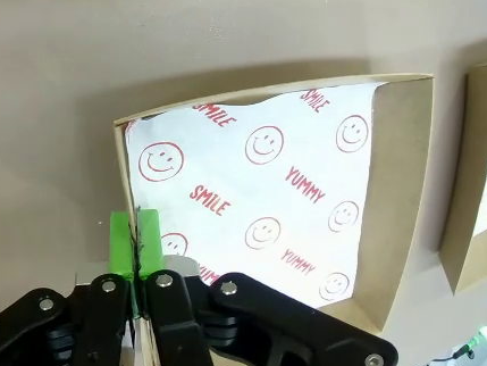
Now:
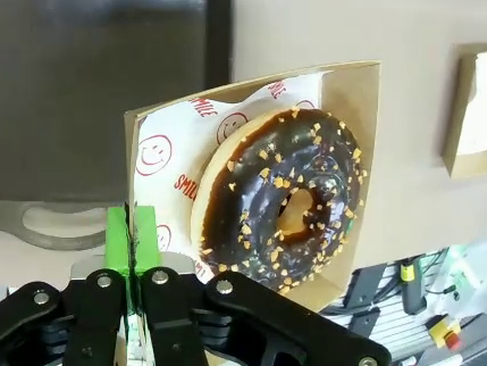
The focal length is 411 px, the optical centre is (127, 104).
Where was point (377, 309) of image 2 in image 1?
out of view
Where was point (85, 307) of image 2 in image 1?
on the gripper
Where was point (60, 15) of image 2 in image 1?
out of view
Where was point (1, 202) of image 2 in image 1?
out of view
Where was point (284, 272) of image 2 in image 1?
out of view
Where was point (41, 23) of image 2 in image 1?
out of view
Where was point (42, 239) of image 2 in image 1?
out of view
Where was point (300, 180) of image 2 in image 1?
out of view
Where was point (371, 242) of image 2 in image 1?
out of view
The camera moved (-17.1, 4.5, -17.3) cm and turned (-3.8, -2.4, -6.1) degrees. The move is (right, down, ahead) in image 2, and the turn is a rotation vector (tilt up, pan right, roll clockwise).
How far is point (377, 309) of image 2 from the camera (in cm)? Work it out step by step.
In image 1: out of view, so can't triangulate
Depth by eye: about 63.6 cm
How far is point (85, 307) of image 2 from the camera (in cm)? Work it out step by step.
In image 1: it moves with the camera, so can't triangulate
Depth by eye: about 9.2 cm
